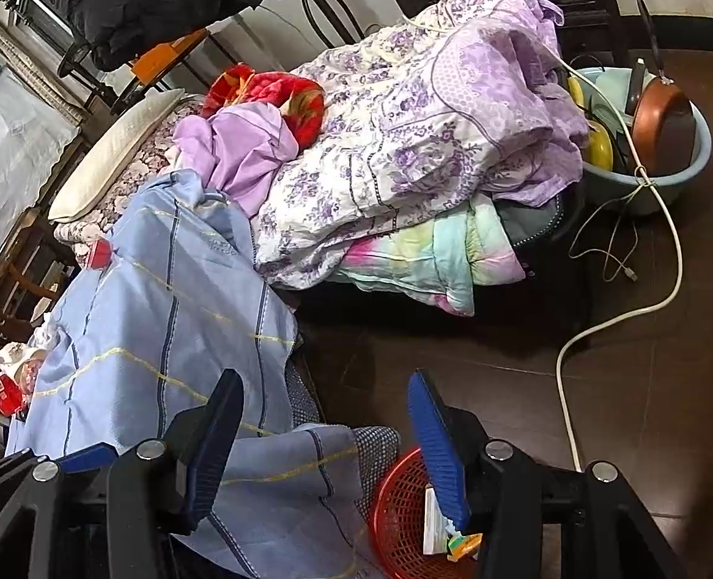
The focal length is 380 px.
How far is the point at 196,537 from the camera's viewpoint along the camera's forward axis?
26.1 cm

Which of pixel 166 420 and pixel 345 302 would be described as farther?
pixel 345 302

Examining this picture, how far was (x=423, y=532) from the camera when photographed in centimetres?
46.4

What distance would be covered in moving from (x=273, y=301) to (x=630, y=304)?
614mm

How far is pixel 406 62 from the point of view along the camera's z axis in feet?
2.270

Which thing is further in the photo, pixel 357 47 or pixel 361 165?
pixel 357 47

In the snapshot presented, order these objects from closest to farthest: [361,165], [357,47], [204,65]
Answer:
[361,165] < [357,47] < [204,65]

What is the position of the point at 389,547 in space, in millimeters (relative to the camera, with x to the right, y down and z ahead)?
(48, 326, 395)

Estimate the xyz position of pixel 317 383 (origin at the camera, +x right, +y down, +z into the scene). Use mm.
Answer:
(-83, 205, 801)

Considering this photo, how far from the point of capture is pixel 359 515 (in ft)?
1.326

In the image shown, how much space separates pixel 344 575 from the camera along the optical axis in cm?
30.5

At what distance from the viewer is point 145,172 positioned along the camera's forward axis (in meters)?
1.146

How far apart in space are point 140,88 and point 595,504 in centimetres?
208.7

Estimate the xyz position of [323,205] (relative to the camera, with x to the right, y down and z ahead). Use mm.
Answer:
(-42, -107, 472)

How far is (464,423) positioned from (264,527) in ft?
0.915

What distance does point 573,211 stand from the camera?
360mm

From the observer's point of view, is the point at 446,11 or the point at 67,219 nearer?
the point at 446,11

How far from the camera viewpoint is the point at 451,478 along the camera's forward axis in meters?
0.078

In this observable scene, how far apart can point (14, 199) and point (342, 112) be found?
3.209 metres

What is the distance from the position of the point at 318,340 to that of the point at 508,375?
1.442 ft

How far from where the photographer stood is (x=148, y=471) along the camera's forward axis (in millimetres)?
66

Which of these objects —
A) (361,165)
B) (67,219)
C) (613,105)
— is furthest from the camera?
(67,219)

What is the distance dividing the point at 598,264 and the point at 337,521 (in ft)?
1.996
